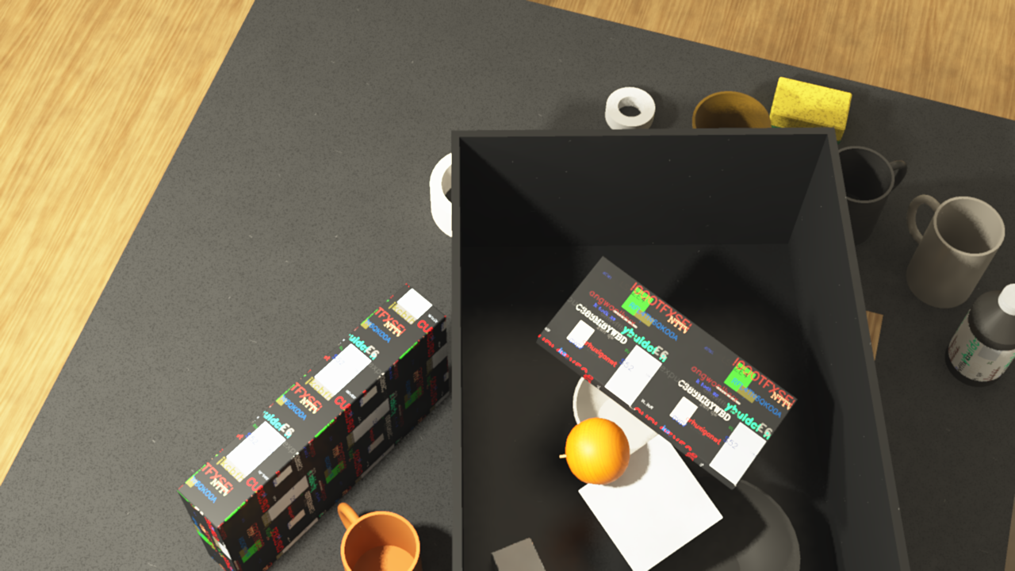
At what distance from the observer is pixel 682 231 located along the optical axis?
1.63 metres

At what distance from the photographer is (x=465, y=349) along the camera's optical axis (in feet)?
5.18

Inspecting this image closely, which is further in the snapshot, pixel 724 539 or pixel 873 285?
pixel 873 285

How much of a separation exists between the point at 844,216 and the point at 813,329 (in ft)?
0.55

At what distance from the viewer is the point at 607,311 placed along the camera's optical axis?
4.639 feet

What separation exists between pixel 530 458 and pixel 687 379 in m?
0.21

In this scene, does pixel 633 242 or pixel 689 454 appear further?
pixel 633 242

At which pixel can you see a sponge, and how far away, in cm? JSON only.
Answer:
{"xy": [810, 106], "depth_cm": 172.2}

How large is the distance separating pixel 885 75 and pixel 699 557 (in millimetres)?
1628

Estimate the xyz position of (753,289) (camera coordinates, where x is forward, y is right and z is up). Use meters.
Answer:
(1.625, 0.283, -0.005)

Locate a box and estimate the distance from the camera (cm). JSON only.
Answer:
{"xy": [321, 435], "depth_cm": 134.2}

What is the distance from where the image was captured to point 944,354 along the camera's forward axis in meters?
1.59

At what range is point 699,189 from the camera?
1.55 meters

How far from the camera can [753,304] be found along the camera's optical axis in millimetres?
1615

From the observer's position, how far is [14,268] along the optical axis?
256.2 centimetres

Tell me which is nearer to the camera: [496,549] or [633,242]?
[496,549]

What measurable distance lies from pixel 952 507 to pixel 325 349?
0.70m

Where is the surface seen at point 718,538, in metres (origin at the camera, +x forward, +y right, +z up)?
(1.468, 0.220, -0.264)

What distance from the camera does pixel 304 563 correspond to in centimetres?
145.6
